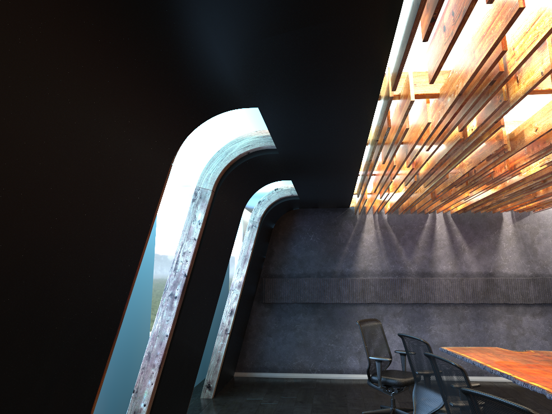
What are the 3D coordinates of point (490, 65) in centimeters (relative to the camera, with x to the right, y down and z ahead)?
(115, -75, 255)

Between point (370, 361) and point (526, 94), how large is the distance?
14.9 feet

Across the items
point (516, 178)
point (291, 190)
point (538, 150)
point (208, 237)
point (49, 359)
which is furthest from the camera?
point (291, 190)

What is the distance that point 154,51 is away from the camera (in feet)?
8.13

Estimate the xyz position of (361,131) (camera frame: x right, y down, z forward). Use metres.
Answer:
(0.75, -0.66, 4.24)

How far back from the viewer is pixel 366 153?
511cm

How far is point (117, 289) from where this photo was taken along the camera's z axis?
331 centimetres

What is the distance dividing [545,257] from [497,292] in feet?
3.59

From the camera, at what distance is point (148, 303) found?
257 inches

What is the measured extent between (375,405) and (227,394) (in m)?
2.31

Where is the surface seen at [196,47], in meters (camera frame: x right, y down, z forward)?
(-0.43, -0.86, 2.58)

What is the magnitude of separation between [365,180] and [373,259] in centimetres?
347

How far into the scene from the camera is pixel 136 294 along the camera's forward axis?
6146 millimetres

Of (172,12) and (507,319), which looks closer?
(172,12)

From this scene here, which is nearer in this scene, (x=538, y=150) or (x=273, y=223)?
(x=538, y=150)

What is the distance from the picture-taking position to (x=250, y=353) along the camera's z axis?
9.62 meters

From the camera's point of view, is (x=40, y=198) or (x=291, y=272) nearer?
(x=40, y=198)

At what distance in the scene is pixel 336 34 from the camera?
2452 millimetres

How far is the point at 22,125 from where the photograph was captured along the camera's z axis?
1.95 metres

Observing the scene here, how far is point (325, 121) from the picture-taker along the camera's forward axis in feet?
13.0

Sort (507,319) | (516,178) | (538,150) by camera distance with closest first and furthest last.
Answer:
1. (538,150)
2. (516,178)
3. (507,319)

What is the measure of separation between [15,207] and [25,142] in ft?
0.91

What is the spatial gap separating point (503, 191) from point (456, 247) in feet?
8.97
